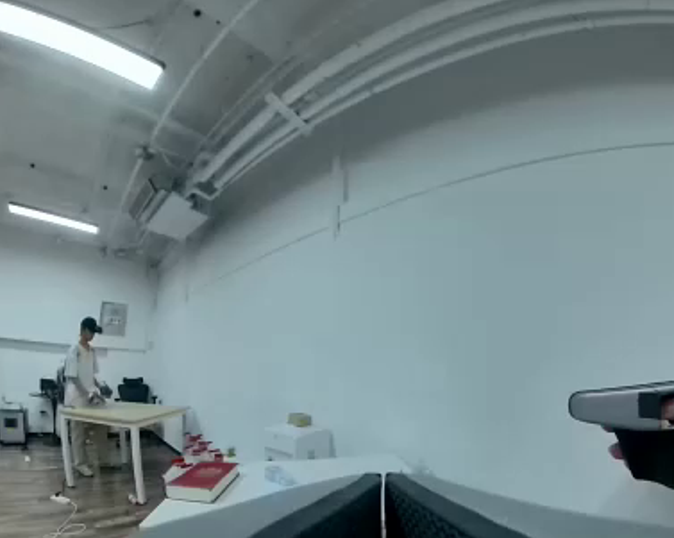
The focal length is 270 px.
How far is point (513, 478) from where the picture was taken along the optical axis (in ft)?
2.48

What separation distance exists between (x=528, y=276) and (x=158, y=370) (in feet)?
16.70

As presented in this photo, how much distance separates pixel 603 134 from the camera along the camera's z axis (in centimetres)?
95.4

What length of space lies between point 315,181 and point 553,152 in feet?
5.55

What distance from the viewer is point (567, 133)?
108.5 centimetres

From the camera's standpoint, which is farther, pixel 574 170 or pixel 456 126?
pixel 456 126

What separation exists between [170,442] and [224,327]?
2499 millimetres

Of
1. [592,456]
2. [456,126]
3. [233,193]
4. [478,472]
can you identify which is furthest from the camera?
[233,193]

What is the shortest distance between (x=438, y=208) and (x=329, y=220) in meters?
0.81

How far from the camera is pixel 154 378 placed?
4080mm

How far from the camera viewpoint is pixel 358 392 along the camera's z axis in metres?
1.41

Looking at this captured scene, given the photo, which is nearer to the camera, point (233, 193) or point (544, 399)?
point (544, 399)

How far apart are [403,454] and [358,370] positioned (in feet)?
1.74

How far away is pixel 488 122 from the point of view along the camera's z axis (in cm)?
142.6

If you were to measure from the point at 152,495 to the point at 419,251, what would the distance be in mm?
3093

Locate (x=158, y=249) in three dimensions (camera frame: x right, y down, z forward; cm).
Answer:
(-315.4, -46.1, 461.6)

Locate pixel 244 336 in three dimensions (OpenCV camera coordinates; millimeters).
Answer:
(-840, 576, 2354)

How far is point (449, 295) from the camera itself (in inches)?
48.83

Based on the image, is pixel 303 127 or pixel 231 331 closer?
pixel 303 127

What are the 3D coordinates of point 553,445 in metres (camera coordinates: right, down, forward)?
(0.862, 0.677, 0.711)

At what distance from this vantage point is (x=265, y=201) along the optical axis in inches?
108.45

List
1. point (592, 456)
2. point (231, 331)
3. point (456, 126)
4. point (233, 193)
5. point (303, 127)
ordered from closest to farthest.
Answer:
point (592, 456) < point (456, 126) < point (303, 127) < point (231, 331) < point (233, 193)

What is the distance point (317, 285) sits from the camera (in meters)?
1.88
